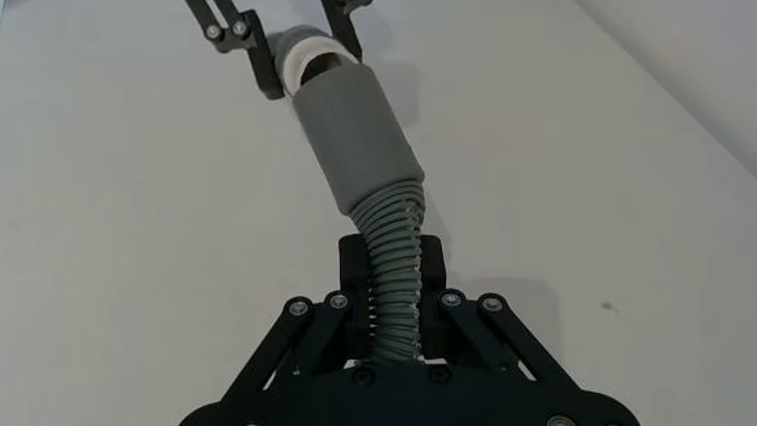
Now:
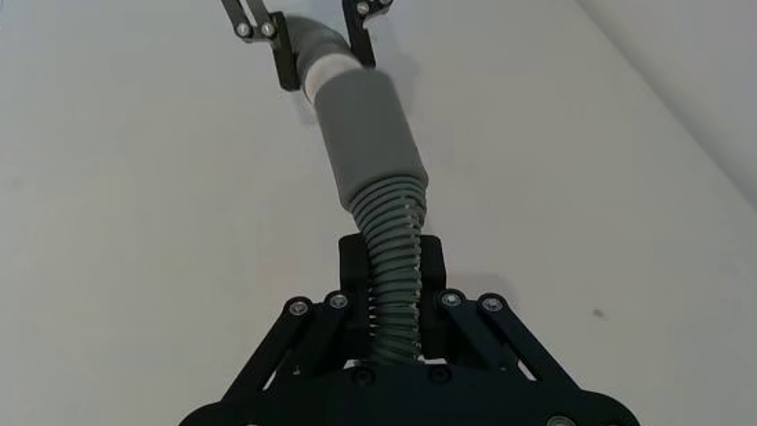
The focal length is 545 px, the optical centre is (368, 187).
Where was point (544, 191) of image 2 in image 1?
[547, 184]
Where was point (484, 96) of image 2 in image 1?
[478, 94]
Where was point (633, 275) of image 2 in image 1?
[644, 262]
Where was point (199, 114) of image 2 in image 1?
[192, 136]
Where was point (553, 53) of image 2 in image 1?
[546, 46]
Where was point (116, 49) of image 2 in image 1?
[108, 80]
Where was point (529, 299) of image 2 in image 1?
[538, 294]
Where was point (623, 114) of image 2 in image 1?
[622, 100]
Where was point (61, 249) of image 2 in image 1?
[61, 280]
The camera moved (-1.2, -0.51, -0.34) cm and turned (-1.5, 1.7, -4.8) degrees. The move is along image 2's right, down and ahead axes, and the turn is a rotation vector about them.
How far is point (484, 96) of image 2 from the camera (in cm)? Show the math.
Match in image 1: (478, 94)
Lens distortion: small
With the camera's turn undone = (478, 94) rotated by (1.5, -1.7, 4.8) degrees = (470, 89)
Shift in x = 470 − 484 = -14 px
Pixels from centre = 470 − 368 = 102 px
Depth = (focal length × move right − pixels from centre × move ahead) / shift = (545 × (-1.2) − 102 × (-0.34)) / (-14) = (-654 − (-34.68)) / (-14) = -619.32 / (-14) = 44.2 cm
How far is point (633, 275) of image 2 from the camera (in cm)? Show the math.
Match in image 1: (644, 262)
Lens distortion: small
With the camera's turn undone = (644, 262) rotated by (1.5, -1.7, 4.8) degrees = (617, 268)
Shift in x = 617 − 633 = -16 px
Pixels from centre = 617 − 368 = 249 px
Depth = (focal length × move right − pixels from centre × move ahead) / shift = (545 × (-1.2) − 249 × (-0.34)) / (-16) = (-654 − (-84.66)) / (-16) = -569.34 / (-16) = 35.6 cm
